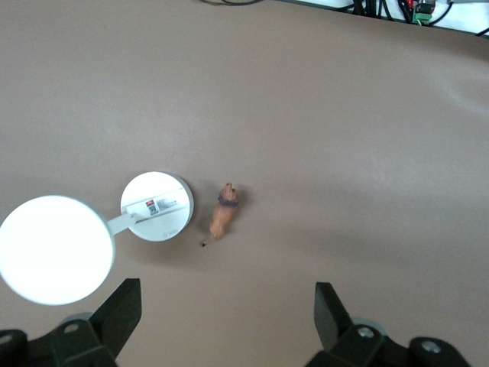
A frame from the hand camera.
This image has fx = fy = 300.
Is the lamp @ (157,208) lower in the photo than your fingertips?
No.

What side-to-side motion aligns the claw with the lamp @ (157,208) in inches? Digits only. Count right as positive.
-5.7

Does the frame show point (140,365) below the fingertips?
Yes.

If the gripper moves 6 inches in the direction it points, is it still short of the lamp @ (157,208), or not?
Yes.

